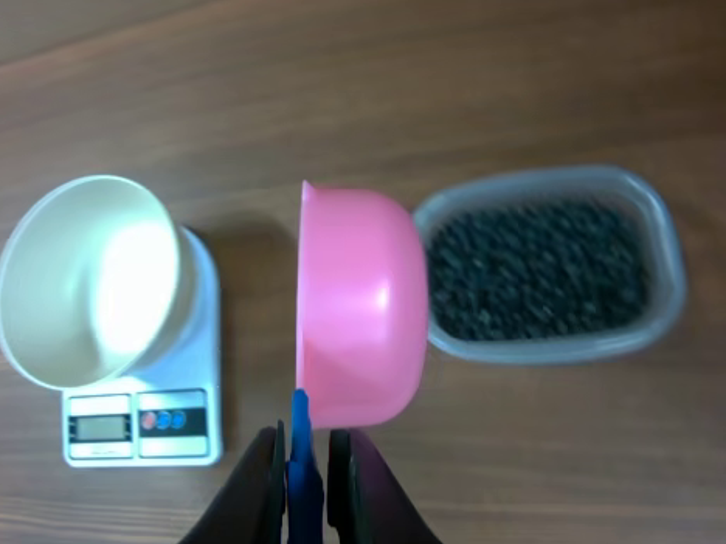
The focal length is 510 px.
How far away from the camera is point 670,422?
1.180ft

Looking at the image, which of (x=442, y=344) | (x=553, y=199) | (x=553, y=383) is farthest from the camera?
(x=553, y=383)

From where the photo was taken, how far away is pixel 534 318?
345 mm

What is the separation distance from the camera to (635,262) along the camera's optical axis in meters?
0.336

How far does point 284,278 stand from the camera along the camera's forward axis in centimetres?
43.9

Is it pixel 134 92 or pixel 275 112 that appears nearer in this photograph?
pixel 275 112

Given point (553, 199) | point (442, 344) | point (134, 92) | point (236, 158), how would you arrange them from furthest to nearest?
point (134, 92), point (236, 158), point (553, 199), point (442, 344)

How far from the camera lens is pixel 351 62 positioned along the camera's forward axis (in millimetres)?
477

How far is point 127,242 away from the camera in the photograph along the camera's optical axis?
1.405 ft

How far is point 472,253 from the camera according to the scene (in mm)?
360

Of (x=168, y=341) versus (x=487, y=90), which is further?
(x=487, y=90)

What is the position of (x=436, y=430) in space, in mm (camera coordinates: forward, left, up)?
(387, -54, -119)

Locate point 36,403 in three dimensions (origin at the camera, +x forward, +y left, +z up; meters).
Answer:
(0.461, 0.319, -0.129)

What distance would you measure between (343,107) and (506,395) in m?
0.287

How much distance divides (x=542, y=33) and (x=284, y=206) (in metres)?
0.268

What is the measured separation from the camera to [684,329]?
372mm

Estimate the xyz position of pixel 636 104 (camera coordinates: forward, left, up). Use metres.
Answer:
(0.415, -0.214, 0.132)

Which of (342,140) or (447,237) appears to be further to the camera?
(342,140)

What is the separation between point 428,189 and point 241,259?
17.7 cm

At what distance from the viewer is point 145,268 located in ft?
1.390

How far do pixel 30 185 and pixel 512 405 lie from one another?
21.21 inches

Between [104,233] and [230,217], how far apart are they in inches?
4.42

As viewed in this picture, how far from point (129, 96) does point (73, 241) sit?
0.648ft
